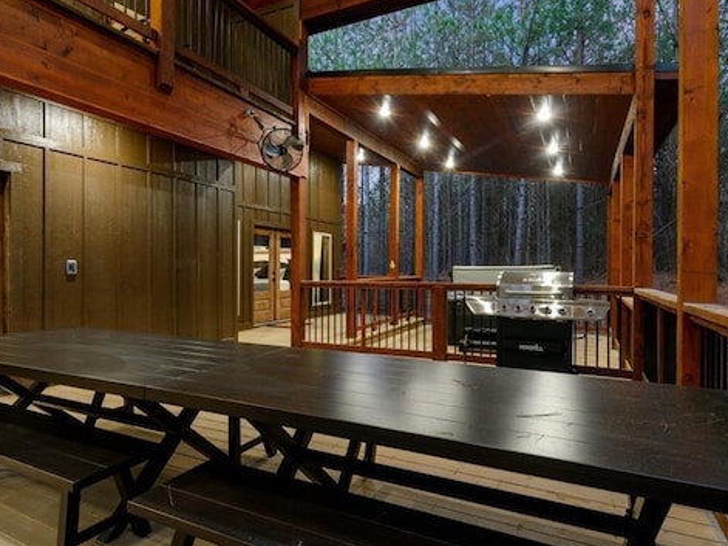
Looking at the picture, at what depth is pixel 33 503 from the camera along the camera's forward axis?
7.07 feet

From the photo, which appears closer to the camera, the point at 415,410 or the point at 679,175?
the point at 415,410

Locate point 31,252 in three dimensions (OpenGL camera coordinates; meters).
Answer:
(-3.00, 0.18, -4.08)

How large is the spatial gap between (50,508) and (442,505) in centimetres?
183

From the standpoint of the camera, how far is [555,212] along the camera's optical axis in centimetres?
1517

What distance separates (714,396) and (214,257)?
574 centimetres

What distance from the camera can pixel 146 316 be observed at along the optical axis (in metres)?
5.18

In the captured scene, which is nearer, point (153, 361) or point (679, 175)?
point (153, 361)

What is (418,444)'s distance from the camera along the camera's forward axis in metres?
1.13

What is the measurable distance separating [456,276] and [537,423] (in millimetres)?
5164

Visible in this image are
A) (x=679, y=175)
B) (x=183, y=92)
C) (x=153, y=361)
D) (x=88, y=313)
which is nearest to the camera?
(x=153, y=361)

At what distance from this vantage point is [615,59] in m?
13.5

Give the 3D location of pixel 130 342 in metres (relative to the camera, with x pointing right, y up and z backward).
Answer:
(-1.26, -0.38, -2.46)

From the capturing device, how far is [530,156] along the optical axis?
7.69 meters

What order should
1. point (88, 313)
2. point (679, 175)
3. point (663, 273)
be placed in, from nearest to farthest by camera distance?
point (679, 175) → point (88, 313) → point (663, 273)

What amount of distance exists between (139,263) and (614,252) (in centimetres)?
694

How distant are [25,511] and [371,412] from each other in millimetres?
1902

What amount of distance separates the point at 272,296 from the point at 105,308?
400cm

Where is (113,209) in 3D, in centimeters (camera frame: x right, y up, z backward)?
(-267, 68, -484)

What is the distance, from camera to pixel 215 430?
3052mm

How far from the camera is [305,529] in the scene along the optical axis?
1282 mm

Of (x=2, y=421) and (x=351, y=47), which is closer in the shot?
(x=2, y=421)

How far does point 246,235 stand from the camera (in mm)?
7619
